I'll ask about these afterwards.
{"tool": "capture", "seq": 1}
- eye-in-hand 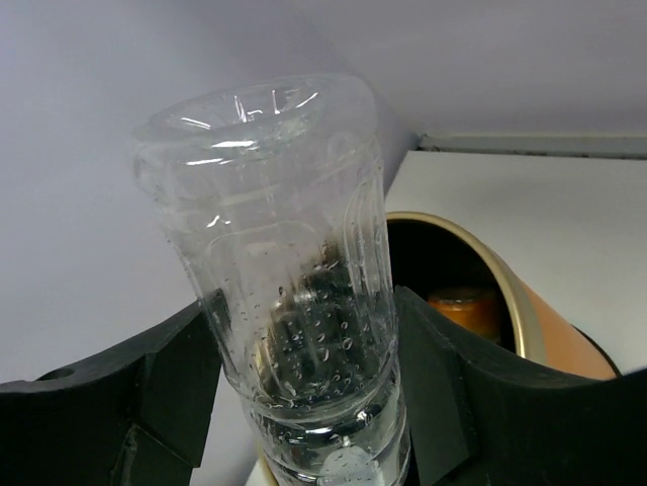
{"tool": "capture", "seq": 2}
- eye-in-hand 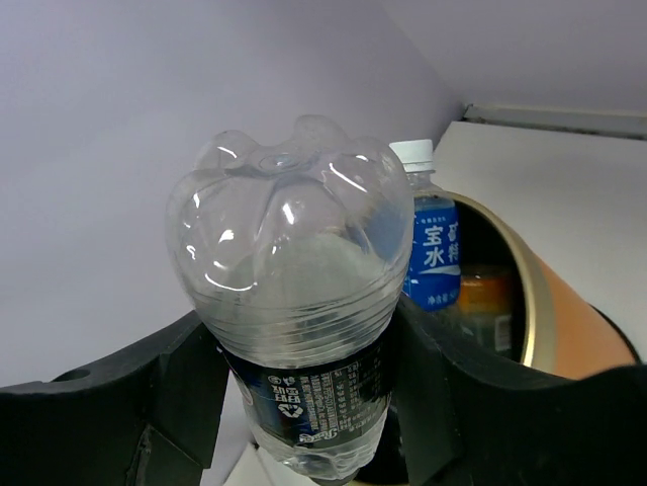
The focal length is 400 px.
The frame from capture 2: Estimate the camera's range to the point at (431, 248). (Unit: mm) 268mm
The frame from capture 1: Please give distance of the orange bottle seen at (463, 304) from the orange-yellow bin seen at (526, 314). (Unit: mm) 133mm
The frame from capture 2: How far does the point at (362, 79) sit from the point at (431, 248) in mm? 413mm
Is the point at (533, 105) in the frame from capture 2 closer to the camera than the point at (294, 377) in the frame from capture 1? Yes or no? no
